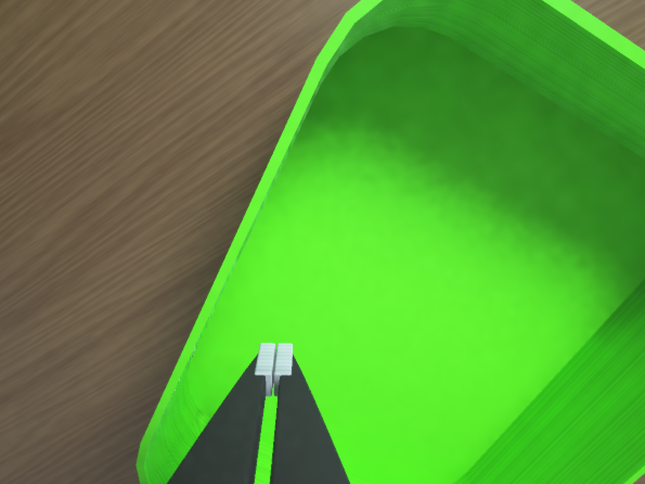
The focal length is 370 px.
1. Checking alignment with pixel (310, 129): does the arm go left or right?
right
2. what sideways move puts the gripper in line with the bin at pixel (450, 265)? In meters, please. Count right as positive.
0.102
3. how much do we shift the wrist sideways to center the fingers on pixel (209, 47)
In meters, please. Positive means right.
-0.036
